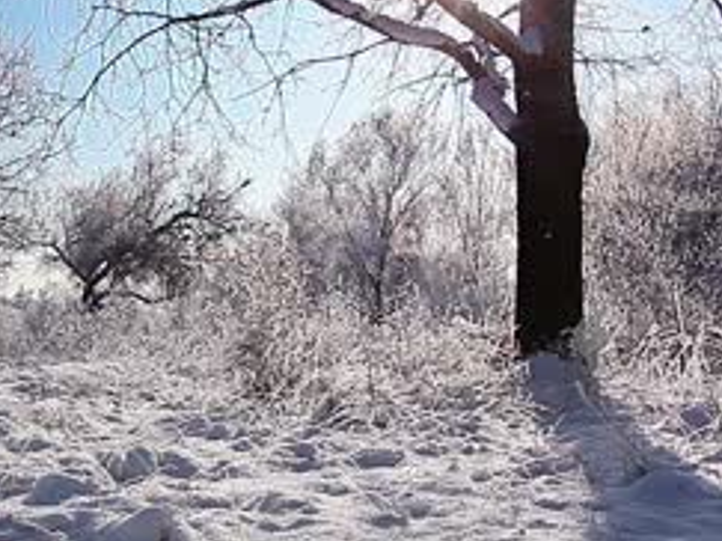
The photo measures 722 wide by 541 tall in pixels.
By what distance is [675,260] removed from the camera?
72.8ft

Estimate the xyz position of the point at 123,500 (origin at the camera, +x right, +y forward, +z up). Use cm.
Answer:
(-87, 331, -84)

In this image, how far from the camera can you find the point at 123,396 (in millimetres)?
6453

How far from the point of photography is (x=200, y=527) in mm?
3021

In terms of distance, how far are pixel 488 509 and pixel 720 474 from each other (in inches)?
40.2

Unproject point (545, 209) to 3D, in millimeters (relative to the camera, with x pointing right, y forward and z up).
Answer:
(1166, 6600, 376)

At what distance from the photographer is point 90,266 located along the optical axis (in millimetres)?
31184

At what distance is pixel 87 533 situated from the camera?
2.93 metres

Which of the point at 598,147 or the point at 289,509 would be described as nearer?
the point at 289,509

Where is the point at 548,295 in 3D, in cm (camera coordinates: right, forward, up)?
(120, 660, -19)

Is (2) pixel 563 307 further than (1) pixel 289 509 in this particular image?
Yes

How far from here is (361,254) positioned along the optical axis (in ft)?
119

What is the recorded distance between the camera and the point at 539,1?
6.63 metres

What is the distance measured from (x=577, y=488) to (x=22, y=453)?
2.41 meters

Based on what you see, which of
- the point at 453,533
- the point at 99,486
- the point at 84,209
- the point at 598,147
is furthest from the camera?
the point at 84,209

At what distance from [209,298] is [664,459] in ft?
18.6

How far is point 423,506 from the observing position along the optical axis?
3314 mm

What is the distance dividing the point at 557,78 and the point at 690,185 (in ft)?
66.5

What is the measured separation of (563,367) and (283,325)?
1.86m

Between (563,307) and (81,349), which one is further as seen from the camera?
(81,349)

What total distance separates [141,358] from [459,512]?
7.04 meters

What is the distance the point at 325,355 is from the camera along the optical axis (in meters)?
6.37

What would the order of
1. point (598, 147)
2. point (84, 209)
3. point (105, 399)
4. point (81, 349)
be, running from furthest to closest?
1. point (84, 209)
2. point (598, 147)
3. point (81, 349)
4. point (105, 399)
